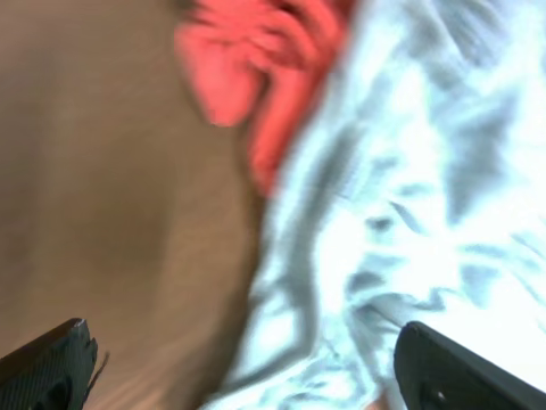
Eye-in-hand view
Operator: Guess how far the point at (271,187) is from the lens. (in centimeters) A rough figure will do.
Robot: 23 cm from the camera.
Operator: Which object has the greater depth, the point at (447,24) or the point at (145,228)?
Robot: The point at (145,228) is the farther one.
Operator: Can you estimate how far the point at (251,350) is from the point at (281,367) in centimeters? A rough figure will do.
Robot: 2 cm or so.
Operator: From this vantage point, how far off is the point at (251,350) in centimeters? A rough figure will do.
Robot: 23 cm from the camera.
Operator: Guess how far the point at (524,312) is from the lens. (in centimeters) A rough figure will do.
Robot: Its depth is about 22 cm.
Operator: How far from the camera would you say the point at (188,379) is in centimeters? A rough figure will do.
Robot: It's 23 cm away.
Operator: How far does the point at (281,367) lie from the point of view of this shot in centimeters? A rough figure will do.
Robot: Close to 23 cm.
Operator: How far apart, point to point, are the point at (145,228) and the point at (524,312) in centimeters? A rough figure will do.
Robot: 24 cm
